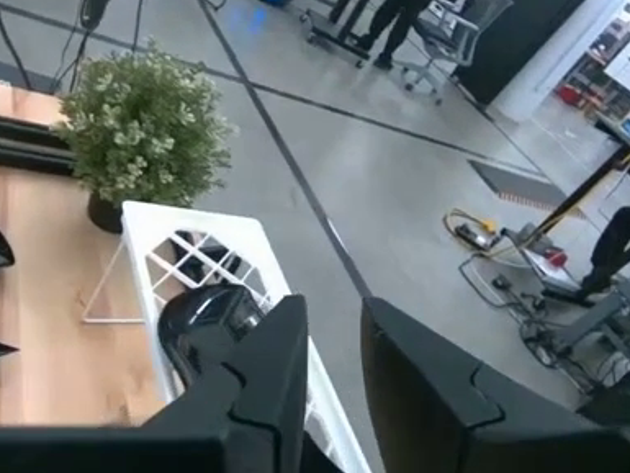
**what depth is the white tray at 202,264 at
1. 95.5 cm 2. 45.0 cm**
2

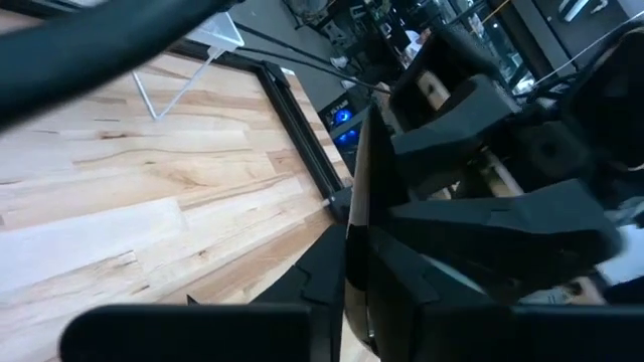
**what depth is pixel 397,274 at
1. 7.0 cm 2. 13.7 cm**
1

